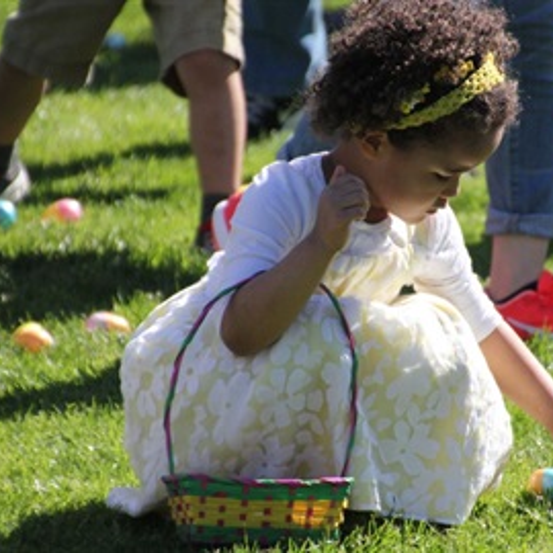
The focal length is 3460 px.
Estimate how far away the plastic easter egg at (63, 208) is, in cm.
1155.5
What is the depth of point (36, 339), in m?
8.875
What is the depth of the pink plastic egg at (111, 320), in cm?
910.9
